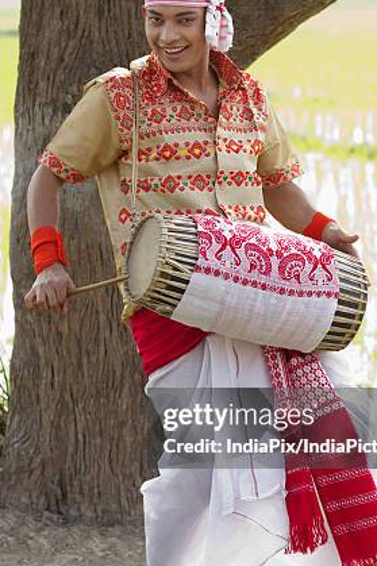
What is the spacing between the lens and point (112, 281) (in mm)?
5021

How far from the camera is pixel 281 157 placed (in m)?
5.60

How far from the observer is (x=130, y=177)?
5236 mm

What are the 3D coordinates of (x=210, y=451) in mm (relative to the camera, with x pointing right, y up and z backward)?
(46, -357, -5303)

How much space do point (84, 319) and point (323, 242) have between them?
1.11 meters

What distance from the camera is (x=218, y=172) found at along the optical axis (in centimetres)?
520

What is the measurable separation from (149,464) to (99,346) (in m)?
0.40

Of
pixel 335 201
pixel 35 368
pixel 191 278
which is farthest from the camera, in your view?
pixel 335 201

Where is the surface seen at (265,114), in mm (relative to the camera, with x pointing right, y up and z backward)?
(168, 369, -5482)

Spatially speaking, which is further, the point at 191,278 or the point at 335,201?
the point at 335,201

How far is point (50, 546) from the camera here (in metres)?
6.38

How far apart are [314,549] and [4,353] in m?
3.79

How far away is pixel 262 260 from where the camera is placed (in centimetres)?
498

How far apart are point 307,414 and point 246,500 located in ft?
0.87

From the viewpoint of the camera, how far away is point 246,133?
534 centimetres

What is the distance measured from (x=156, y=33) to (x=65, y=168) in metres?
0.34

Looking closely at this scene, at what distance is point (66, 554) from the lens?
248 inches

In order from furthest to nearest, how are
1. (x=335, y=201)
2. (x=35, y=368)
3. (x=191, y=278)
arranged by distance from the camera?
(x=335, y=201)
(x=35, y=368)
(x=191, y=278)

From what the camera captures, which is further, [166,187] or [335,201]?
[335,201]

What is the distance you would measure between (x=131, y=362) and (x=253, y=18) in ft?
3.33

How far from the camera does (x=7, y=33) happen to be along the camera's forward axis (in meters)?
42.4

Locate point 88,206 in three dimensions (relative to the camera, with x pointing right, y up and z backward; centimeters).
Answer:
(-25, 19, -623)
